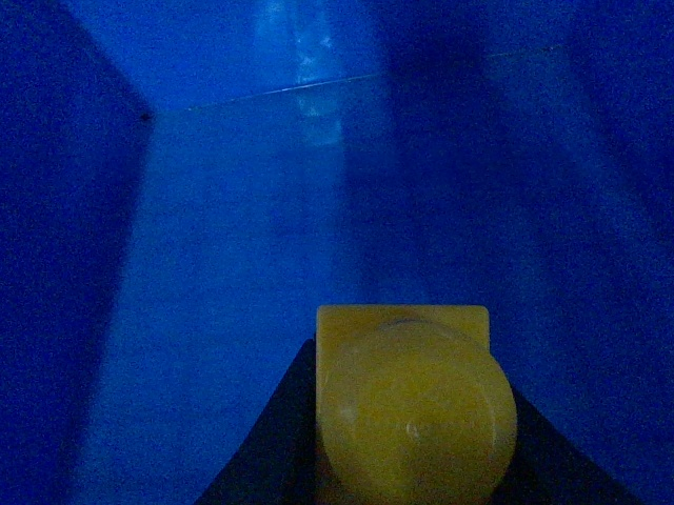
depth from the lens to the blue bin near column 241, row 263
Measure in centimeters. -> The blue bin near column 241, row 263 sits about 24.8 cm away.
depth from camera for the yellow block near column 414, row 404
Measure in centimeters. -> I'd say 6.5 cm.
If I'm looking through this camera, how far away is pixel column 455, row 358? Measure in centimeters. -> It's roughly 6.7 cm from the lens.
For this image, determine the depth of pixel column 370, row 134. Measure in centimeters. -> That's 27.7 cm.
